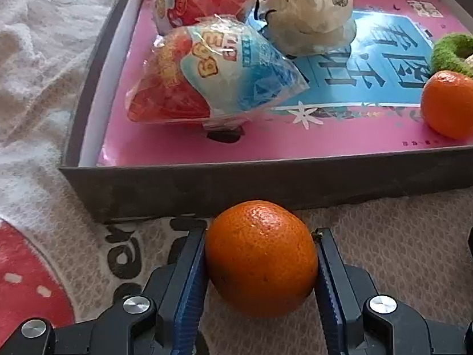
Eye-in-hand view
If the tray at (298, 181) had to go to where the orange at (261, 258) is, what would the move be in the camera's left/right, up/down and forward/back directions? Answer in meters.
left 0.014 meters; down 0.018 meters; back 0.042 meters

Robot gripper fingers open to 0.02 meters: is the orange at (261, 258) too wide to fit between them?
yes

